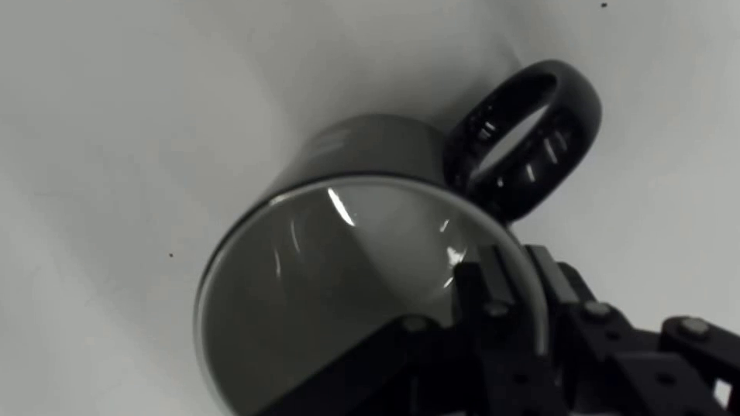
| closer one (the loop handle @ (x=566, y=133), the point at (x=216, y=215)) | loop handle @ (x=566, y=133) |
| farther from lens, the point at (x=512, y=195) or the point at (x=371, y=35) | point at (x=371, y=35) |
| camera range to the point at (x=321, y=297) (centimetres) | 22.5 |
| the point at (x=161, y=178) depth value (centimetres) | 24.6 |
